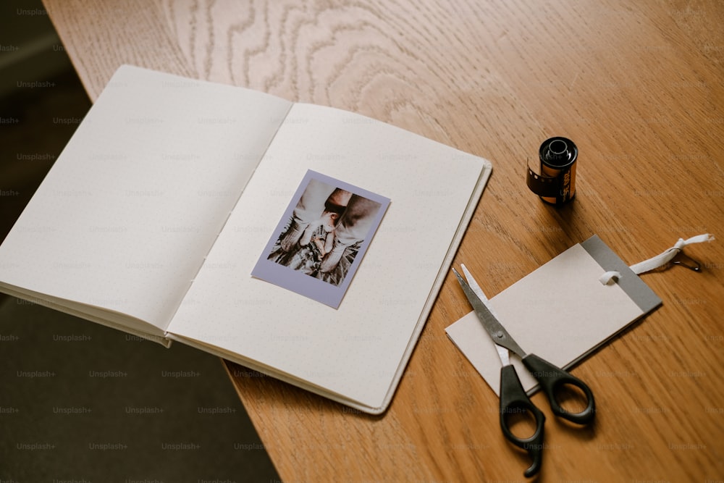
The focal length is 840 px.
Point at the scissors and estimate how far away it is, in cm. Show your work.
Location: (513, 382)
Edges: (461, 265), (539, 469)
Apparent size = sqrt((539 - 461)^2 + (469 - 265)^2) = 218 px
True size: about 12.7 cm
Depth = focal length * true size / apparent size = 840 * 12.7 / 218 = 48.9 cm
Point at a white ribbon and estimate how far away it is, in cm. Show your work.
Location: (657, 259)
Edges: (601, 282), (712, 234)
Apparent size = sqrt((712 - 601)^2 + (282 - 234)^2) = 121 px
True size: about 7.4 cm
Depth = focal length * true size / apparent size = 840 * 7.4 / 121 = 51.4 cm
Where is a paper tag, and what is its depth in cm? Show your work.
Location: (557, 312)
Edges: (462, 353), (638, 276)
Apparent size = sqrt((638 - 462)^2 + (353 - 276)^2) = 192 px
True size: about 11.6 cm
Depth = focal length * true size / apparent size = 840 * 11.6 / 192 = 50.8 cm
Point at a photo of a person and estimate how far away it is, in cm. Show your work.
Location: (321, 237)
Edges: (286, 288), (358, 187)
Apparent size = sqrt((358 - 286)^2 + (288 - 187)^2) = 124 px
True size: about 8.0 cm
Depth = focal length * true size / apparent size = 840 * 8.0 / 124 = 54.2 cm
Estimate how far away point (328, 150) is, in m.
0.571
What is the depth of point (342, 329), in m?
0.517
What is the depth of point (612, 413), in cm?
48.6
